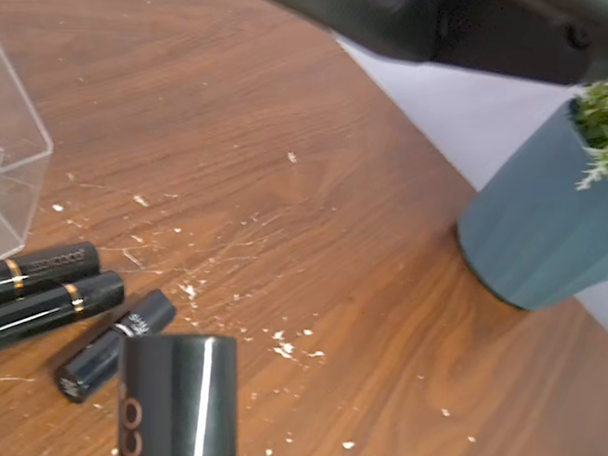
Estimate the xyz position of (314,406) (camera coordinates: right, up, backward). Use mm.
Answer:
(6, -104, -336)

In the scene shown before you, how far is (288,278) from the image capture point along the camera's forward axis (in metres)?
0.392

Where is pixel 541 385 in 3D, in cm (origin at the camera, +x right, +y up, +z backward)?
(18.9, -12.6, -49.9)

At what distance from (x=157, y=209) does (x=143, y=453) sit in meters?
0.292

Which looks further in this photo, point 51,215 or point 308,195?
point 308,195

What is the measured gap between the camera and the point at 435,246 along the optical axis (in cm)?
53.5

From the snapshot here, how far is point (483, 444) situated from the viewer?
41.0 cm

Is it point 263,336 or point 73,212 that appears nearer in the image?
point 73,212

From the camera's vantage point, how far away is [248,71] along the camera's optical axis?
1.746 ft

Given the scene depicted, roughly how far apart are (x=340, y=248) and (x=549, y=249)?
16.8 cm

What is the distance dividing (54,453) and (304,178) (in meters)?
0.309

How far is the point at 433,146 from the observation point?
2.180 ft

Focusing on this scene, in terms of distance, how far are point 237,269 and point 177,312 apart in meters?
0.063

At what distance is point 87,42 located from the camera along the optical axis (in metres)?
0.418

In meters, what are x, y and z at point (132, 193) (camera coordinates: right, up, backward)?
(-0.113, 0.021, -0.351)

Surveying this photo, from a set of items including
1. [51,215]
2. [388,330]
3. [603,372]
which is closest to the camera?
[51,215]

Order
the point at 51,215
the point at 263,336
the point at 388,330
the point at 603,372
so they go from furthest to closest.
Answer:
the point at 603,372
the point at 388,330
the point at 263,336
the point at 51,215

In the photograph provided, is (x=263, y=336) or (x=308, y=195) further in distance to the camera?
(x=308, y=195)

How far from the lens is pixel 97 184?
0.337 metres

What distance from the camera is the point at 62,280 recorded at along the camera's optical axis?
266 mm

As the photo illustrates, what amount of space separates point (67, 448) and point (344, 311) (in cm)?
22.7

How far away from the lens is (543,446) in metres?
0.451

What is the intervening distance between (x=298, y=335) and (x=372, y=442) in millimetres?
76
